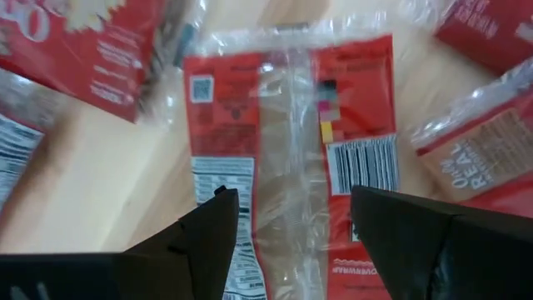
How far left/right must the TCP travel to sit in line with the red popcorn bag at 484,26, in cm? right: 10.0 cm
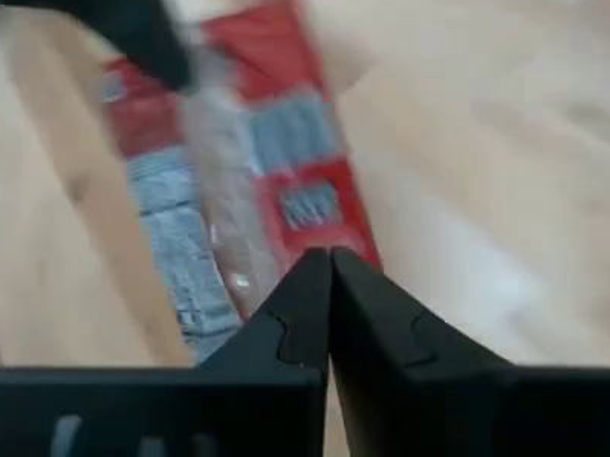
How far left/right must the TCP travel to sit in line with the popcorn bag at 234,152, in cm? left: 2.9 cm
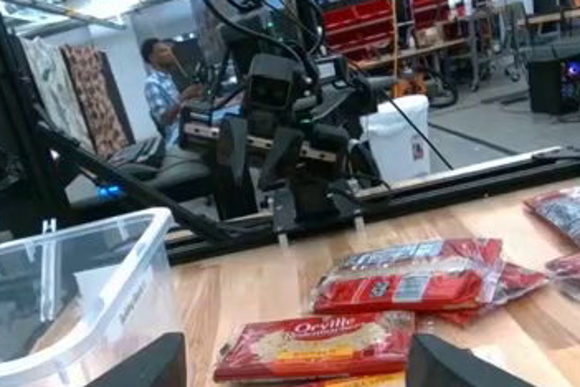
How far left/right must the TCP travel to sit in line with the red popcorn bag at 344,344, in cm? right: 6.2 cm
